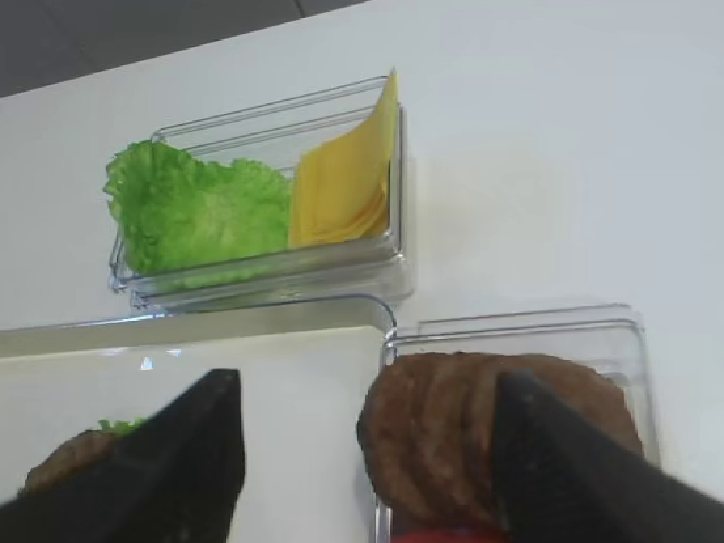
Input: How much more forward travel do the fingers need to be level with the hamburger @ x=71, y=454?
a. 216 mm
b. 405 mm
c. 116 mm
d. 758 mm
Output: a
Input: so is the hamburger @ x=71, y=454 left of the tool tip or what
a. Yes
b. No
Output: a
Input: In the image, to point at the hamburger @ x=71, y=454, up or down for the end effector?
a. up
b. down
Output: b
